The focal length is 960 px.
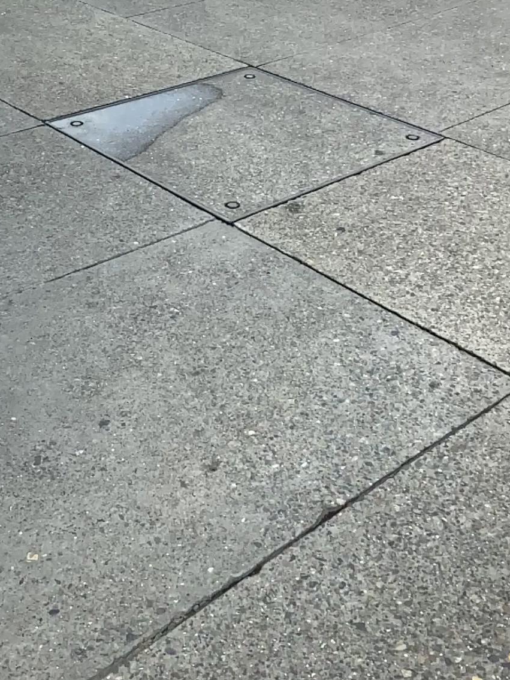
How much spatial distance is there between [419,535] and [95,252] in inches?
57.6

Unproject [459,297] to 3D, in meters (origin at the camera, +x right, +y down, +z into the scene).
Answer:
(0.62, -0.13, 2.90)

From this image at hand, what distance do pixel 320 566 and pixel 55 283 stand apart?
1302 millimetres

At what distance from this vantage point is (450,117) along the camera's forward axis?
4.13 meters

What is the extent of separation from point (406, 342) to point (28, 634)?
1313 mm

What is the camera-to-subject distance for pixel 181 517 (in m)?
2.11

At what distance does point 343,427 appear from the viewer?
2377 millimetres

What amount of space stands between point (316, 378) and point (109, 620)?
91 centimetres

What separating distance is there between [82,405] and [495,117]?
255 cm

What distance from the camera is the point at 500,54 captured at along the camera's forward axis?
480 cm

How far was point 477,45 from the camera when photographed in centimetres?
490

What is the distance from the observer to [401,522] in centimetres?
211

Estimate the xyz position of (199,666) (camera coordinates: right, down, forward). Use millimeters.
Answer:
(-101, 581, 1790)

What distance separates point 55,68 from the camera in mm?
4478

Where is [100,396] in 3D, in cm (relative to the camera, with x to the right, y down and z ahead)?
(-39, 14, 244)

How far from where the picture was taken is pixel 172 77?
442 centimetres

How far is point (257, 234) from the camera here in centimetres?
319

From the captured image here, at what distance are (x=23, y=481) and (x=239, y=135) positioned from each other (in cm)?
213
